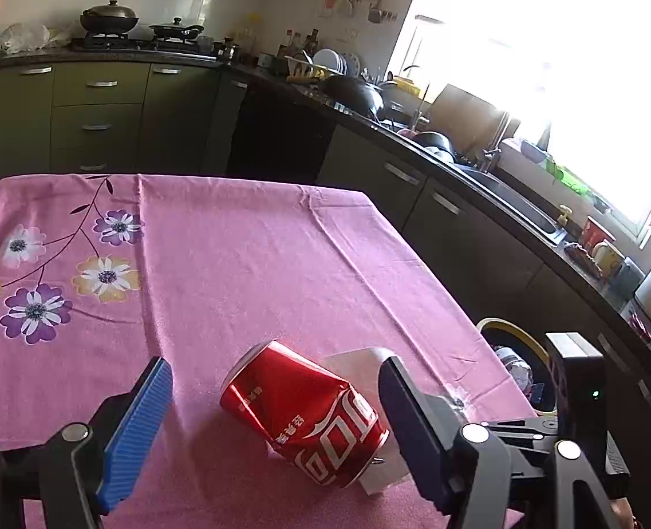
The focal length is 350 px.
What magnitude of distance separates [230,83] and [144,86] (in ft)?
1.424

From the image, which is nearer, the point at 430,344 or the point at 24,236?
the point at 24,236

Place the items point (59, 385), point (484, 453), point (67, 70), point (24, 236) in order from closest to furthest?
1. point (484, 453)
2. point (59, 385)
3. point (24, 236)
4. point (67, 70)

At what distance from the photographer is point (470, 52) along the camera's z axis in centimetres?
135.3

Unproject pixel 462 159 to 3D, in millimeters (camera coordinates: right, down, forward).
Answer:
(551, -411, 1281)

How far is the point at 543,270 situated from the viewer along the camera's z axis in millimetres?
803

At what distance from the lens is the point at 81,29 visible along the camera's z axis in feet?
4.128

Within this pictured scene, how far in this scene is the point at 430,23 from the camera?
142.7cm

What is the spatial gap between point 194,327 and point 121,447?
24.7 centimetres

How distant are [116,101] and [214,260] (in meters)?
1.491

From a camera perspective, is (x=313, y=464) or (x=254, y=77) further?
(x=254, y=77)

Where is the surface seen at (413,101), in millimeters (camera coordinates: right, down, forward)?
(433, -764, 1504)

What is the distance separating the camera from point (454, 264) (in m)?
0.987

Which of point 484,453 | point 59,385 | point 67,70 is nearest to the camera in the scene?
point 484,453

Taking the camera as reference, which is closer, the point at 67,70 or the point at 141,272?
the point at 141,272

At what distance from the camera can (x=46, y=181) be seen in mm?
346

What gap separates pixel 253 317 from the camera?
0.339 metres

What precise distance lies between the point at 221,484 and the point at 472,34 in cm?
184.7

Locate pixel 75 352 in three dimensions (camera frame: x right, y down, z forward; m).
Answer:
(-0.198, 0.071, 0.224)

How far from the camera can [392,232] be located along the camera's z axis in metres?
0.620

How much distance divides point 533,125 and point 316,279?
1.360 metres

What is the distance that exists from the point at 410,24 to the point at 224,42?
115.3 cm

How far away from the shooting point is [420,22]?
1.458m
